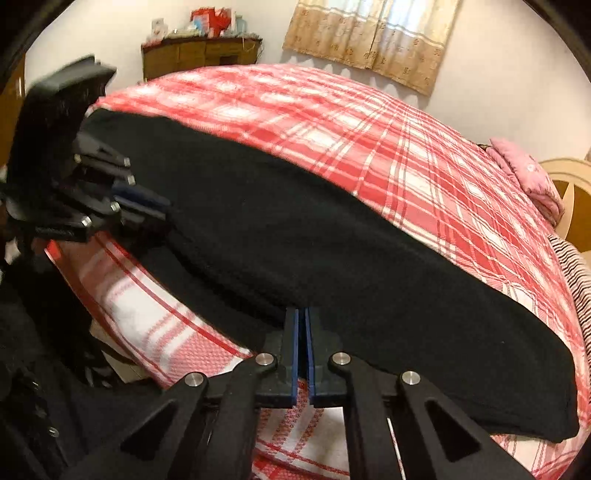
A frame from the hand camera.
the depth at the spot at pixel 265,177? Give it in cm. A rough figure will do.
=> 21 centimeters
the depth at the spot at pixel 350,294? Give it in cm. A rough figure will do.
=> 15 centimeters
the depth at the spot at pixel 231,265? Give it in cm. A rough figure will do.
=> 15 centimeters
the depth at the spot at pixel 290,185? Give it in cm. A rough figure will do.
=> 21 centimeters
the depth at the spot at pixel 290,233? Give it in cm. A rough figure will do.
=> 17 centimeters
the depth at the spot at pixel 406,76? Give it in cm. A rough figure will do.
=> 138 centimeters
